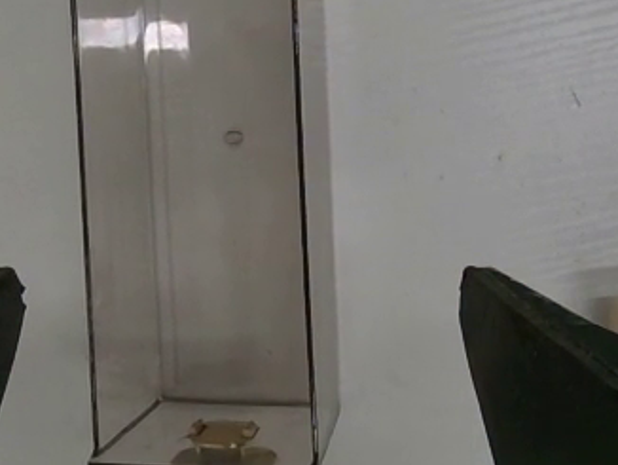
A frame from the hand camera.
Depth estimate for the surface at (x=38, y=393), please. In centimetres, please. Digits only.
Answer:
32.6
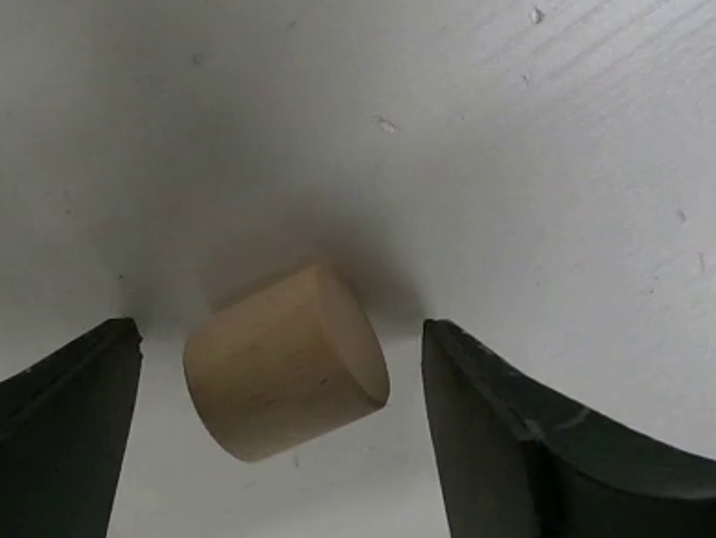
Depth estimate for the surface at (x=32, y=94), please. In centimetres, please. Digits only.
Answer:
11.7
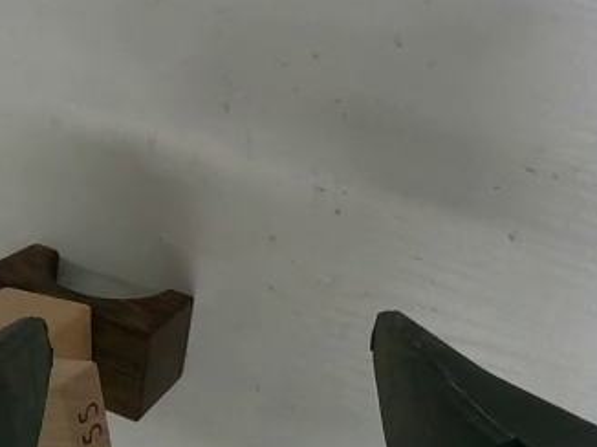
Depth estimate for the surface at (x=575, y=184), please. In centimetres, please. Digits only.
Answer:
17.9
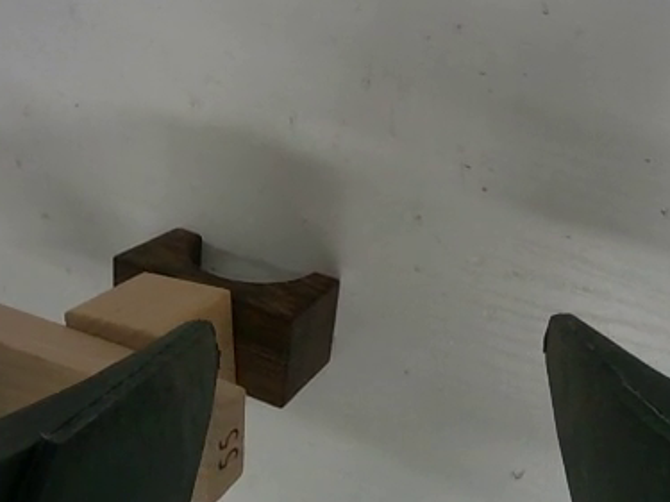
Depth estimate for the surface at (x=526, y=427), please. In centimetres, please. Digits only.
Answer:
19.9
